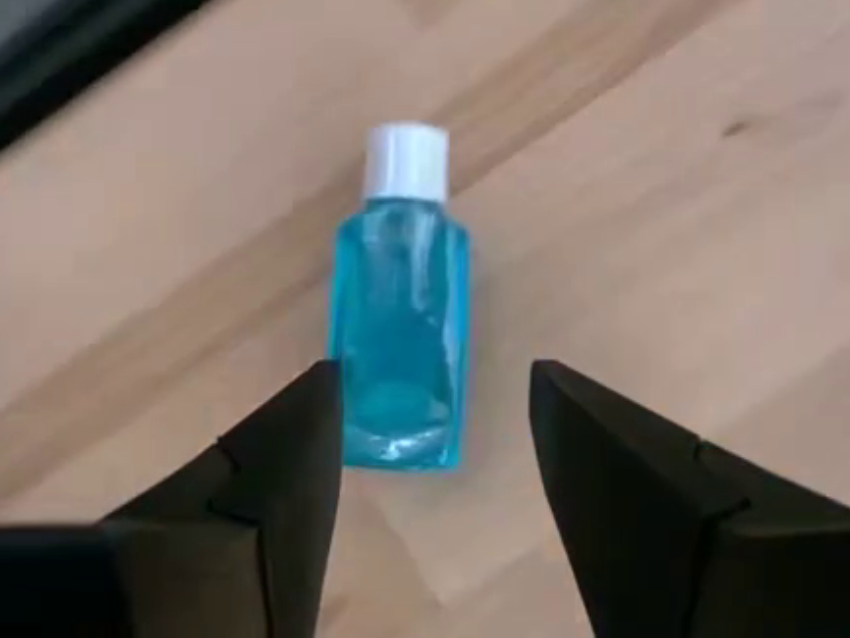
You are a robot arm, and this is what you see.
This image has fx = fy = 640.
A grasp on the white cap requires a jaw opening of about 0.021 m.
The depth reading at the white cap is 0.168 m.
